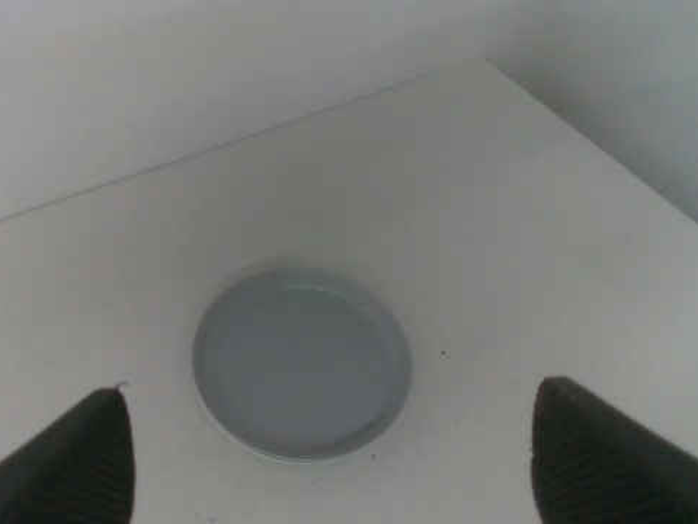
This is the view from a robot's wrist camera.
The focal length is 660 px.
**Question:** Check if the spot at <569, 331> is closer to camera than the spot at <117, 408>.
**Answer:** No.

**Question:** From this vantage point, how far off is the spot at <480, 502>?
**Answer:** Somewhere near 527 mm.

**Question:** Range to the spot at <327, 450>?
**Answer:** Somewhere near 532 mm.

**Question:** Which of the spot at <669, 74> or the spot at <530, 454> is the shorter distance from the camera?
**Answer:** The spot at <530, 454> is in front.

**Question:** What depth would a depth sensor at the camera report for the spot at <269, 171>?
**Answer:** The depth is 757 mm.

